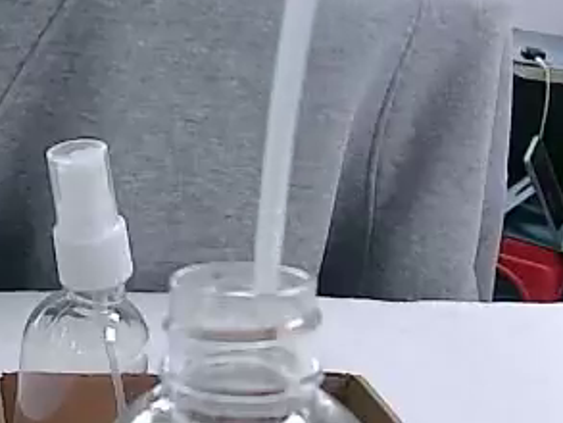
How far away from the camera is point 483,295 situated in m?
0.649

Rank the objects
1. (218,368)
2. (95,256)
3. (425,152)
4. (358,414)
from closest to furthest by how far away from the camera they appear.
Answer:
(218,368) < (95,256) < (358,414) < (425,152)

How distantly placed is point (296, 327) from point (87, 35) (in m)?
0.382

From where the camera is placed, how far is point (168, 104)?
48.2 centimetres

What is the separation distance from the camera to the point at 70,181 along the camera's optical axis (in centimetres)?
24.9

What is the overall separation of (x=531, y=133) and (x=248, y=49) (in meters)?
1.678

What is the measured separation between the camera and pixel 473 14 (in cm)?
57.7

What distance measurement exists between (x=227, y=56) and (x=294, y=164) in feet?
0.252

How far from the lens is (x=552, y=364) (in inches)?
20.80

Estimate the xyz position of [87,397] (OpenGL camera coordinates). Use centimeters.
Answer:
(-6.3, -6.0, -27.4)

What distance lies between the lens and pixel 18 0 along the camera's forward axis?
450 mm

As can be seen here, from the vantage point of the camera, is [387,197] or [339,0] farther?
[387,197]

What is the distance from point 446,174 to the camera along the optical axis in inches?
23.69

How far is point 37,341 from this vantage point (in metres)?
0.269

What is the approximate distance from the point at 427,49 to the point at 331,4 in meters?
0.087

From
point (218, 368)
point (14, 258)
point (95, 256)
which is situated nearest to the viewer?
point (218, 368)

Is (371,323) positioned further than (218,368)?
Yes

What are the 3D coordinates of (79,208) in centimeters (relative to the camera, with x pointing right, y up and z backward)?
(-5.9, 0.1, -25.3)

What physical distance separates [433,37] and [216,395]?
489 millimetres

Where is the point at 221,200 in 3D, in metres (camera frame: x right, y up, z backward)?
(-0.035, 0.006, -0.510)

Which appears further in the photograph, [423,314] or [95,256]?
[423,314]

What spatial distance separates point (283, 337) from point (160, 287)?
41.1 cm

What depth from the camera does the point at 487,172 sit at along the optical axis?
24.17 inches
